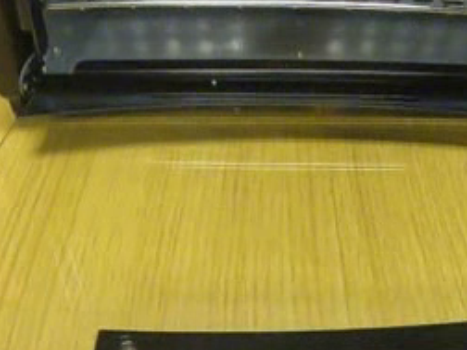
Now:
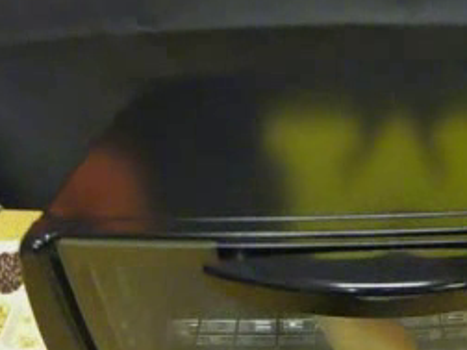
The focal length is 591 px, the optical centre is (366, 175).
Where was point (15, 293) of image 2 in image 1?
out of view
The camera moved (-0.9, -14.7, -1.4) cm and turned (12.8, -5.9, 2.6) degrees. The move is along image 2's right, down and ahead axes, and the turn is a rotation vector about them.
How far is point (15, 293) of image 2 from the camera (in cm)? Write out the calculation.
Same point in image 1: out of view, so can't triangulate
Estimated depth ≈ 39.2 cm
